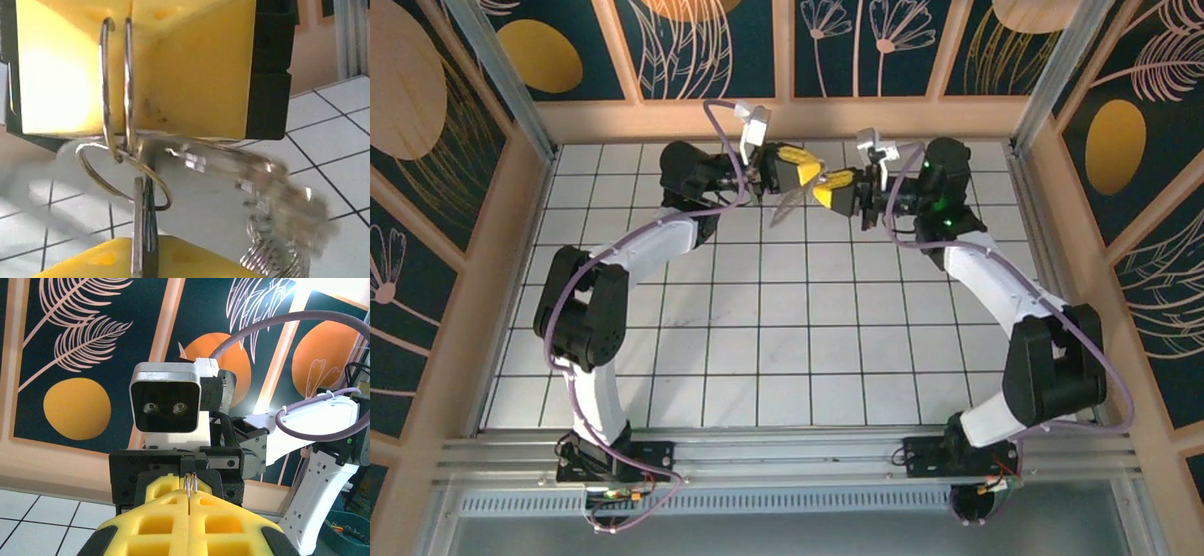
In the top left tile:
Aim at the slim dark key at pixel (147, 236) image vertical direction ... up
